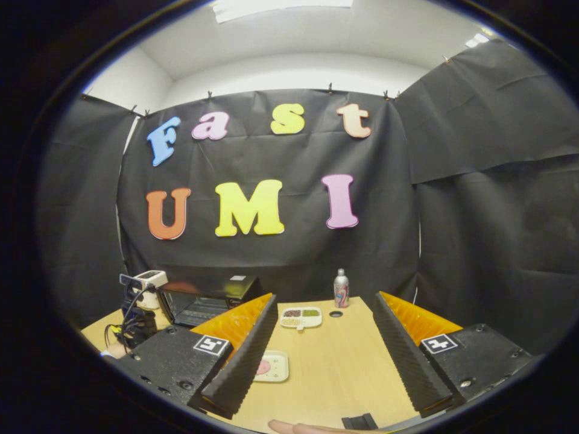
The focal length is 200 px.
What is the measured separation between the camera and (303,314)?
2.232 feet

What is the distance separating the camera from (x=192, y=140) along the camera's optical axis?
0.969 meters

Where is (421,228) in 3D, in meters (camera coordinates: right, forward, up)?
(0.679, 0.834, -0.068)

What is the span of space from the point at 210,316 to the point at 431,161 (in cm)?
124.2

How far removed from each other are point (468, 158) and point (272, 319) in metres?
0.890

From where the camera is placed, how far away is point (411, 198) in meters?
0.892

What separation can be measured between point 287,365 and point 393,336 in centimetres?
47.9

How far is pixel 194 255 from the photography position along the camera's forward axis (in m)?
0.912

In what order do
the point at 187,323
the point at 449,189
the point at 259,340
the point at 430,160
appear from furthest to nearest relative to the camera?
the point at 430,160 > the point at 449,189 > the point at 187,323 > the point at 259,340

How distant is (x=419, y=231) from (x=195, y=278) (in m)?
1.102

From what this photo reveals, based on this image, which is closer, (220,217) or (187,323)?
(187,323)

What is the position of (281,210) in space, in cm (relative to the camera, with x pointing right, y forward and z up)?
(-4.0, 93.1, 3.8)

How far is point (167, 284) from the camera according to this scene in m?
0.585

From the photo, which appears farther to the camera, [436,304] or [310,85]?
[310,85]

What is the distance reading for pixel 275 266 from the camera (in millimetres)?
903

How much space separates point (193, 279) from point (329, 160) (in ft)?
2.906

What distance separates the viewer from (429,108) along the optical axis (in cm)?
66.2

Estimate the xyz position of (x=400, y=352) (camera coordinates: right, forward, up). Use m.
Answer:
(0.055, 0.066, -0.084)

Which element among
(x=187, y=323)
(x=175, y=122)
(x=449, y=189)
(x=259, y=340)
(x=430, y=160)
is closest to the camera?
(x=259, y=340)

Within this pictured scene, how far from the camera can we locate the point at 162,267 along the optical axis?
89.0 centimetres

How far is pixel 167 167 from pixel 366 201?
1148 mm

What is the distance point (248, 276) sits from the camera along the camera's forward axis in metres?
0.707

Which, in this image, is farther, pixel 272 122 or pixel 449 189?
pixel 272 122
